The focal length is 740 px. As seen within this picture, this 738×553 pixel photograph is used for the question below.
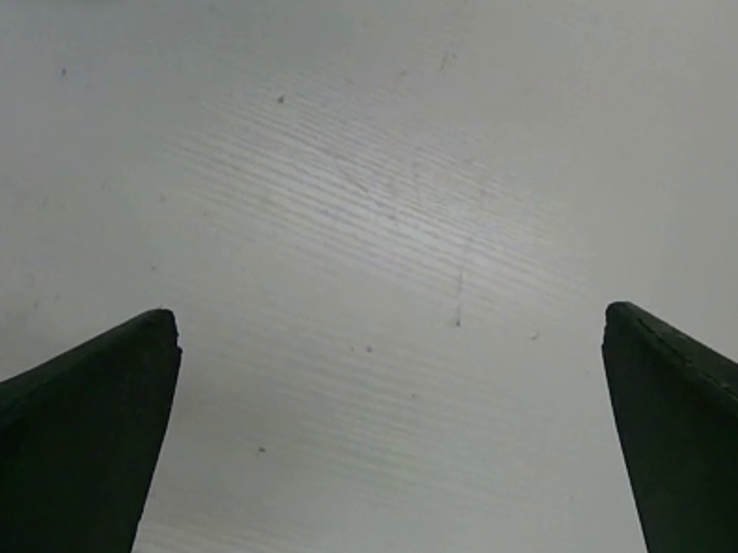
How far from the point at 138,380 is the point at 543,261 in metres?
0.24

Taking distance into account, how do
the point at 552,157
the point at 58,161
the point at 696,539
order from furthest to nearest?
the point at 552,157, the point at 58,161, the point at 696,539

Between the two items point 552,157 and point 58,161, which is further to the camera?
point 552,157

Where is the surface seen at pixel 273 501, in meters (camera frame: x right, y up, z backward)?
(-0.039, -0.093, -0.315)

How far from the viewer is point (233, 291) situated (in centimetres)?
31.2

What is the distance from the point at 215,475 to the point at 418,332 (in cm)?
10.3

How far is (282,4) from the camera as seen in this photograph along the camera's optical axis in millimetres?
315

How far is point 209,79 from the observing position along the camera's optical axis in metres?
0.31

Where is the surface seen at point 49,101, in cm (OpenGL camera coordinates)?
(-12.8, 7.1, -29.9)

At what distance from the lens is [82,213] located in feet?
0.99

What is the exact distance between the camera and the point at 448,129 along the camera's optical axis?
32.9cm

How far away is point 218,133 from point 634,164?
195 millimetres

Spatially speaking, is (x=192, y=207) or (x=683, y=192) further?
(x=683, y=192)

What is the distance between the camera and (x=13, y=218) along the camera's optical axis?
29.7 centimetres

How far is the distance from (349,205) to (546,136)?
0.10m

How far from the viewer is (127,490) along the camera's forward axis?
128 mm

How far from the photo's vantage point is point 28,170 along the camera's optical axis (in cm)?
29.8

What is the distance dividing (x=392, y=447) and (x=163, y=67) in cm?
18.8

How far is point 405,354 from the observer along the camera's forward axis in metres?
0.33

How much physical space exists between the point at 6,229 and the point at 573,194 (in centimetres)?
24.3

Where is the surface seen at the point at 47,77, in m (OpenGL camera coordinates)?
(-0.129, 0.081, -0.299)

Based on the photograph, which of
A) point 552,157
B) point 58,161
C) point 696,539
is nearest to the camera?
point 696,539
